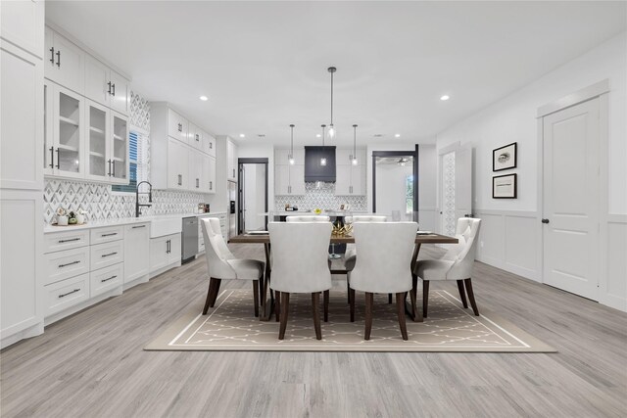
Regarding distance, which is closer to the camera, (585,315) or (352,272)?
(352,272)

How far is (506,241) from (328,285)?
3.90 meters

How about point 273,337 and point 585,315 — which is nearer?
point 273,337

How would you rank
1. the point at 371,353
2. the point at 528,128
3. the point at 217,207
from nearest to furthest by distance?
the point at 371,353 → the point at 528,128 → the point at 217,207

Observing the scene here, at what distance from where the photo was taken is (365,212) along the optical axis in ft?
30.9

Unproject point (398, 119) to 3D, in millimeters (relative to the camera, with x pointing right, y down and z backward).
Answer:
(1709, -1798, -6723)

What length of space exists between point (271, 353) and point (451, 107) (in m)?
5.23

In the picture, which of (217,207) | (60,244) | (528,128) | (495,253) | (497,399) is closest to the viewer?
(497,399)

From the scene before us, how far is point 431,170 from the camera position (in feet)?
31.0

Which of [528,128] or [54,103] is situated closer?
[54,103]

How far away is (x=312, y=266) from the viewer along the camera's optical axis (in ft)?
8.23

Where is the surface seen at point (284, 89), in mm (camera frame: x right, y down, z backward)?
(-425, -1756, -4898)

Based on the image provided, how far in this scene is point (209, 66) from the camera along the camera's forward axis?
406 cm

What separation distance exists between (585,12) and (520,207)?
2.66 m

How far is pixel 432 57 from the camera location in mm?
3809

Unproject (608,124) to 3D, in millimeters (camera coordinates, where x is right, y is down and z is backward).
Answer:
(3053, -871, -3445)

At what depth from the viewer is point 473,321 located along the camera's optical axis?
295cm

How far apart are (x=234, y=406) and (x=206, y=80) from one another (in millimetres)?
4110

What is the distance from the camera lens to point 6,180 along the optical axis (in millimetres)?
2316

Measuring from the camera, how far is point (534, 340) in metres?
2.51

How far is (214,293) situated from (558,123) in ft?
14.7

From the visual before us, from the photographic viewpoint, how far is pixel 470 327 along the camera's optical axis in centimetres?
280

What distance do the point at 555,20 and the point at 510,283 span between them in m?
3.06
